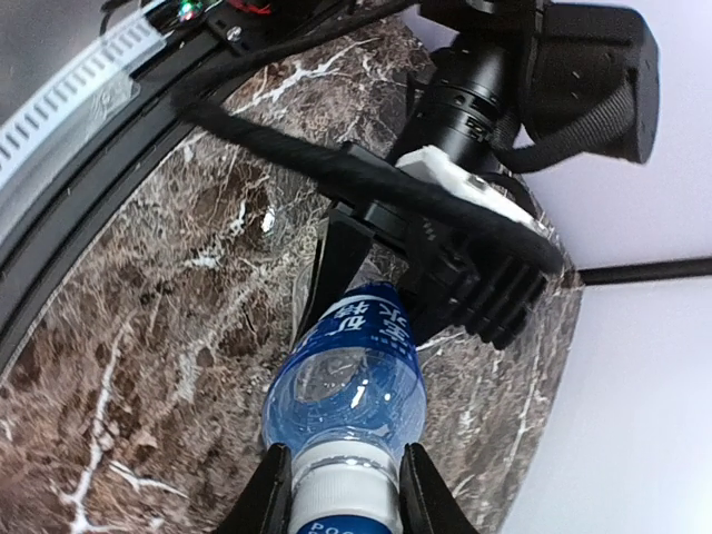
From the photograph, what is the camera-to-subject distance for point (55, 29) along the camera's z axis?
22.1 centimetres

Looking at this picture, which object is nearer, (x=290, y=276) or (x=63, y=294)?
(x=63, y=294)

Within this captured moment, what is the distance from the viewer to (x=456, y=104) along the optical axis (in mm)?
165

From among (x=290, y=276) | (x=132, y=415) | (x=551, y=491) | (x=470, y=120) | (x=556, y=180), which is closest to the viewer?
(x=470, y=120)

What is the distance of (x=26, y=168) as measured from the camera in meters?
0.214

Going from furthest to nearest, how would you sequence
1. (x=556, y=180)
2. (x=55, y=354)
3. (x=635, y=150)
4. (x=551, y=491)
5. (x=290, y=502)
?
(x=556, y=180) > (x=551, y=491) > (x=55, y=354) > (x=635, y=150) > (x=290, y=502)

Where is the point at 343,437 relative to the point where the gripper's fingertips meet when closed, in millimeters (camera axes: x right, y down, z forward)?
(-1, -5, 6)

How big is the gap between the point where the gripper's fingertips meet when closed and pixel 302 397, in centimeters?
3.2

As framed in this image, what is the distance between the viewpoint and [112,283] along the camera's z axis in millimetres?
254

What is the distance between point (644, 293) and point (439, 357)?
1.755 ft

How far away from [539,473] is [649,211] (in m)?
0.516

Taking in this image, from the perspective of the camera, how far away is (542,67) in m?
0.136

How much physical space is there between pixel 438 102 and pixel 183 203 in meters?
0.216

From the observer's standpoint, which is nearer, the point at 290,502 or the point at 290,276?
the point at 290,502

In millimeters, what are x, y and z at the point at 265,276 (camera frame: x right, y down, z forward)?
(-69, 7, 325)

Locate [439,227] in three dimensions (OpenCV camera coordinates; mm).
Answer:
(24, -10, 95)

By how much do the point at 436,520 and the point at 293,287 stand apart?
288mm

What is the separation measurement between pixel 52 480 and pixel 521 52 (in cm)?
42.3

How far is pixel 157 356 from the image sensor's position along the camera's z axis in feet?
0.880

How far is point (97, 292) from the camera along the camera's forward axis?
0.807ft

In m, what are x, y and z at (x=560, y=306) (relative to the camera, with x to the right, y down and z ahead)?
(0.399, 0.071, 0.630)

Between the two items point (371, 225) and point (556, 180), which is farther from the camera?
point (556, 180)

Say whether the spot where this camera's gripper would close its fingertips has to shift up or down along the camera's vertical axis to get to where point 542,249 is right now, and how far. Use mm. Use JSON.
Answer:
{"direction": "up", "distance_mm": 56}

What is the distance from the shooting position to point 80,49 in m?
0.236

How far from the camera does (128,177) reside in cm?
26.5

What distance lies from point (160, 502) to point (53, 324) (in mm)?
168

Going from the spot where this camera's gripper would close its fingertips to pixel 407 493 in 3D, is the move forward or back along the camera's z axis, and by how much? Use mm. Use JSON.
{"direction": "back", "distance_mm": 17}
